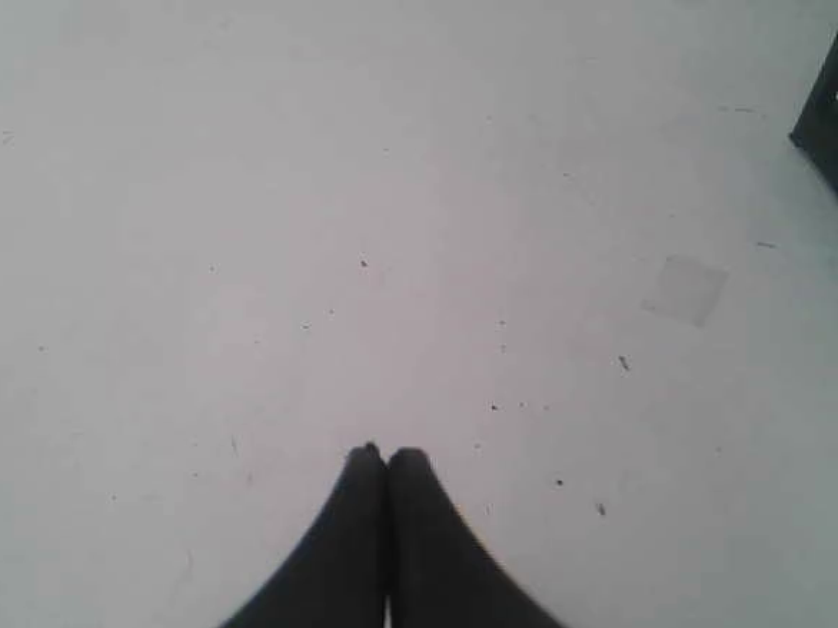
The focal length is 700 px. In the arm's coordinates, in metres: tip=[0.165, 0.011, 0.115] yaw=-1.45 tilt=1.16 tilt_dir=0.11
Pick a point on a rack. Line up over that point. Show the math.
Rack: pixel (822, 128)
Spot straight below the gripper: below the picture
Offset right in the picture ~ 0.251 m
Offset up in the picture ~ 0.297 m
Picture right, in the arm's axes = (cos(yaw), sin(yaw)) = (cos(-1.45), sin(-1.45)) = (0.121, -0.993)
Picture up, in the arm's axes = (-sin(yaw), cos(yaw)) = (0.993, 0.121)
Move = offset right * picture right + offset up * picture up = 0.251 * (0.121, -0.993) + 0.297 * (0.993, 0.121) = (0.325, -0.213) m
Target = tip + move = (0.165, 0.011) + (0.325, -0.213) = (0.490, -0.202) m
Length of the move = sqrt(0.325**2 + (-0.213)**2) = 0.389 m
Lined up already (within 0.02 m)? 0.389 >= 0.02, so no
